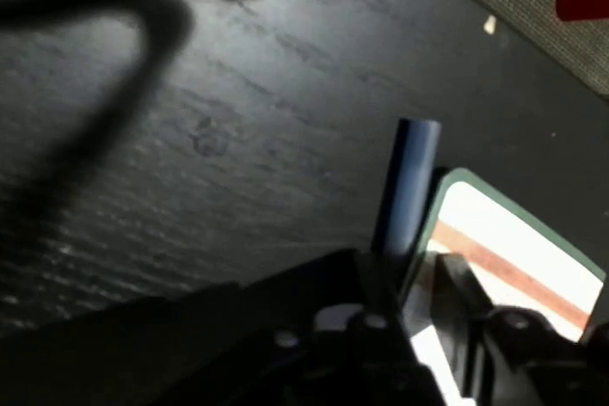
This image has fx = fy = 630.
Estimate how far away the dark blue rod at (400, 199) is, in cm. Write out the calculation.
Real span: about 1.2 cm
Edge pixels: (382, 195), (426, 205)
Span in the image = sqrt((426 - 382)^2 + (205 - 195)^2) = 45 px
Depth = focal length * real span / span in the image = 630 * 1.2 / 45 = 16.8 cm
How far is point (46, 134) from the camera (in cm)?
12.6
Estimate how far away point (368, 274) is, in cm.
15.5
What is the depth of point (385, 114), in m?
0.165
